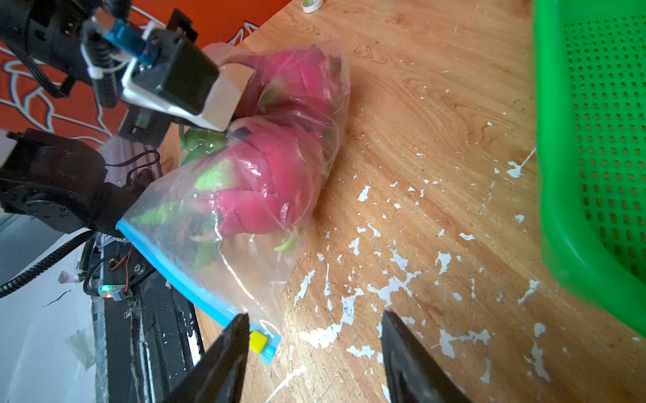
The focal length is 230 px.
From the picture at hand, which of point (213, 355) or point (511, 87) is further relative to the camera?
point (511, 87)

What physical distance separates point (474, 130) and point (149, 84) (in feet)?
0.961

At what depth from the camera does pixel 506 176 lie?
214 mm

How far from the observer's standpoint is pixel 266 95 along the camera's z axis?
0.765 feet

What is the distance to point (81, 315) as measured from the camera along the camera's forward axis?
31.3 centimetres

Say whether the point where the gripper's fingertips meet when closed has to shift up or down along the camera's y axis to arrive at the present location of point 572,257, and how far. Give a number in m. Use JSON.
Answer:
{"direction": "up", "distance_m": 0.025}

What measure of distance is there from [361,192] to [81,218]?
1.116 ft

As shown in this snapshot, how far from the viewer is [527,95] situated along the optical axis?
242 mm

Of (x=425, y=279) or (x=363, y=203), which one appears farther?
(x=363, y=203)

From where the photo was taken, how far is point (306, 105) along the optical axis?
0.774 feet

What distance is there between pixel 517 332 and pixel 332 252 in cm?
15.4

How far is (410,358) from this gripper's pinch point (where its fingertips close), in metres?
0.038

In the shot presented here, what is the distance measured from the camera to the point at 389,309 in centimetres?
19.8

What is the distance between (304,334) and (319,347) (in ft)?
0.057

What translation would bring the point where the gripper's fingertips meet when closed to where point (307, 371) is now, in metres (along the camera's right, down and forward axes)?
(-0.009, 0.092, 0.102)

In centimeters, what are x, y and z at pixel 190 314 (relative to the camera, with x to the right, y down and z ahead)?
(-14.6, 12.7, 26.1)

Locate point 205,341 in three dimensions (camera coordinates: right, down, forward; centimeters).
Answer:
(-11.7, 14.4, 23.9)

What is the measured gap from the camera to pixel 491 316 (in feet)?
0.571

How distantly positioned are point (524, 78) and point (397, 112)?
13.6 centimetres

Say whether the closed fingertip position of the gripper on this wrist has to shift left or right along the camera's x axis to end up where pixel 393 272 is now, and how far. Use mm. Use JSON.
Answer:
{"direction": "right", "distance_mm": 71}

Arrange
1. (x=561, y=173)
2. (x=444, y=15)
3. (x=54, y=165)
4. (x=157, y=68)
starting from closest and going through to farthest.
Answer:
(x=561, y=173) < (x=157, y=68) < (x=54, y=165) < (x=444, y=15)

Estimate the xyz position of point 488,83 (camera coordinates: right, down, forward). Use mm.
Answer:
(202, -124, 264)

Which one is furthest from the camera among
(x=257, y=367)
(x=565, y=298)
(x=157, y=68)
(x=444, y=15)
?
(x=444, y=15)

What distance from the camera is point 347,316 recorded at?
0.206 metres

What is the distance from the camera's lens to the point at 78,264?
14.10 inches

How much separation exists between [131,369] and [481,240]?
385 mm

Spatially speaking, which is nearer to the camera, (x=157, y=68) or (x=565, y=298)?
(x=157, y=68)
